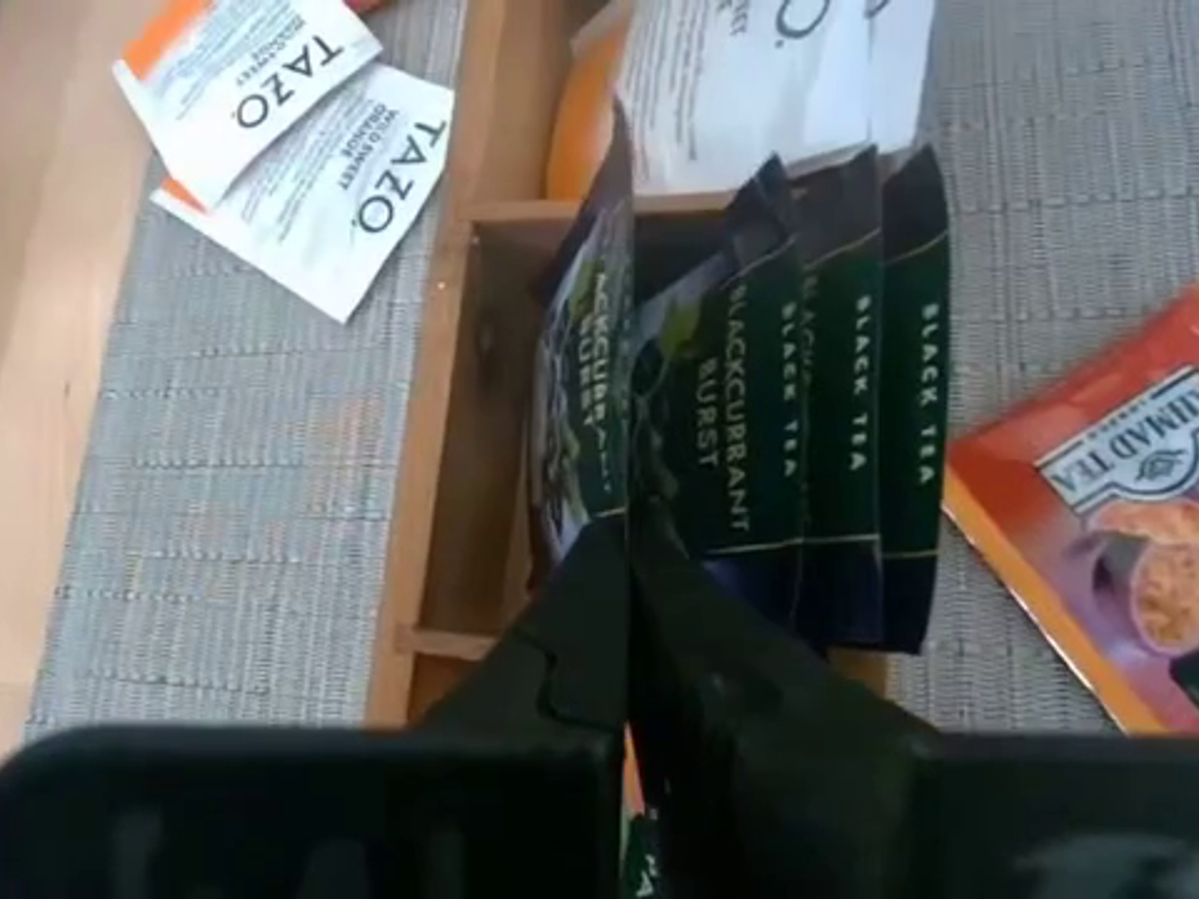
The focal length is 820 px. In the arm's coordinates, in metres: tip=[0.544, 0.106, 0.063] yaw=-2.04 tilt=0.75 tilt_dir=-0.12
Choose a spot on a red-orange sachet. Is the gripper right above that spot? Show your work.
Red-orange sachet: pixel (1147, 490)
Spot straight below the gripper: (689, 630)
Offset right in the image: about 0.084 m
Offset up in the image: about 0.021 m
Image right, in the arm's axes = (cos(yaw), sin(yaw)) = (cos(-2.04), sin(-2.04)) = (-0.452, -0.892)
Image up, in the arm's axes = (-sin(yaw), cos(yaw)) = (0.892, -0.452)
Move = offset right * image right + offset up * image up = 0.084 * (-0.452, -0.892) + 0.021 * (0.892, -0.452) = (-0.019, -0.084) m
Target = tip + move = (0.544, 0.106) + (-0.019, -0.084) = (0.525, 0.022) m
Length of the move = sqrt((-0.019)^2 + (-0.084)^2) = 0.086 m
Lined up (within 0.02 m)? 0.086 >= 0.02, so no
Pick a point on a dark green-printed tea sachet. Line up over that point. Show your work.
Dark green-printed tea sachet: pixel (912, 388)
Spot straight below the gripper: (689, 630)
Offset right in the image: about 0.038 m
Offset up in the image: about 0.022 m
Image right, in the arm's axes = (cos(yaw), sin(yaw)) = (cos(-2.04), sin(-2.04)) = (-0.452, -0.892)
Image up, in the arm's axes = (-sin(yaw), cos(yaw)) = (0.892, -0.452)
Move = offset right * image right + offset up * image up = 0.038 * (-0.452, -0.892) + 0.022 * (0.892, -0.452) = (0.002, -0.044) m
Target = tip + move = (0.544, 0.106) + (0.002, -0.044) = (0.546, 0.062) m
Length of the move = sqrt(0.002^2 + (-0.044)^2) = 0.044 m
Lined up to begin with (within 0.02 m)? 0.044 >= 0.02, so no
